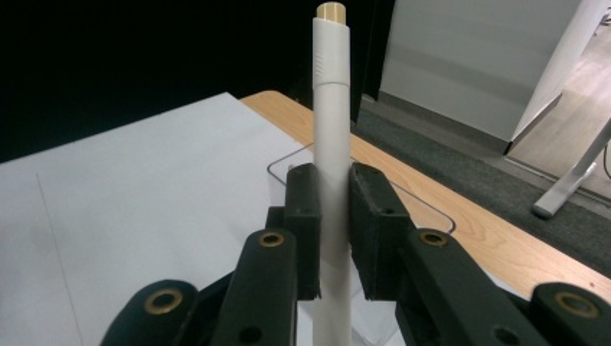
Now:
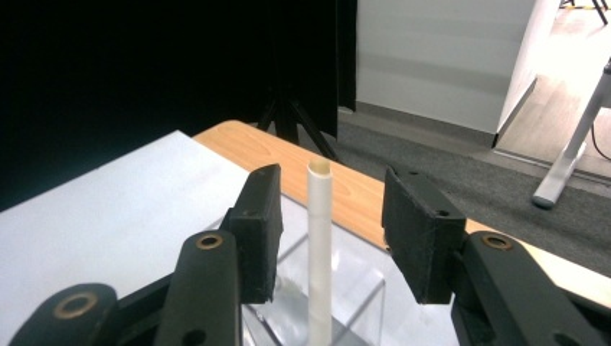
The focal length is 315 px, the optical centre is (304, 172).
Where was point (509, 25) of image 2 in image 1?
[542, 37]
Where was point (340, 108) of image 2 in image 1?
[364, 96]
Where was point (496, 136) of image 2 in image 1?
[510, 144]
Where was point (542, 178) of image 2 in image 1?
[546, 190]
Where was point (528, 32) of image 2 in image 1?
[560, 46]
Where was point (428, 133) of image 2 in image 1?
[444, 132]
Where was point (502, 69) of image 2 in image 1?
[527, 79]
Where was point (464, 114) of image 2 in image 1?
[483, 118]
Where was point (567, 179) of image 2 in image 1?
[569, 194]
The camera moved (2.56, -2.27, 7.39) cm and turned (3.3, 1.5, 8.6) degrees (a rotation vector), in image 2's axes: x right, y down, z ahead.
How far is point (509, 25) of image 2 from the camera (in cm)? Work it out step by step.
In image 1: (542, 37)
Lens distortion: small
Without the rotation = (542, 37) rotated by (-3.3, -1.5, -8.6) degrees = (503, 28)
Parallax in x = 503 − 509 = -6 px, too small to triangulate
Depth ≈ 115.5 cm
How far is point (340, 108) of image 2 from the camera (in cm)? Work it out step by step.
In image 1: (364, 96)
Lens distortion: small
Without the rotation = (364, 96) rotated by (-3.3, -1.5, -8.6) degrees = (344, 108)
Parallax in x = 344 − 340 = 4 px, too small to triangulate
Depth ≈ 189.1 cm
